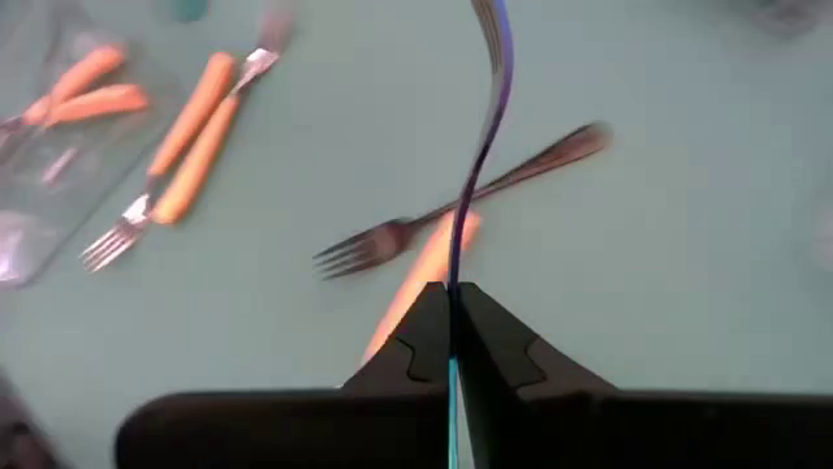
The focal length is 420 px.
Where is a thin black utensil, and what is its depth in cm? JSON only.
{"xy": [380, 242], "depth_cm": 30.1}
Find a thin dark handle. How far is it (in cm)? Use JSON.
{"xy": [586, 141], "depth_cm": 27.8}
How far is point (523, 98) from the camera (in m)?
0.293
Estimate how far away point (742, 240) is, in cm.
24.9
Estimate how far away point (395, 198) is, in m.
0.306
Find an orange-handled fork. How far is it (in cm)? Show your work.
Position in the image: (201, 111)
Edge pixels: (171, 129), (214, 157)
Span in pixels = sqrt((214 - 171)**2 + (157 - 129)**2) = 51 px
Actual span ~ 4.3 cm
Depth = focal length * actual span / span in pixels = 420 * 4.3 / 51 = 35.4 cm
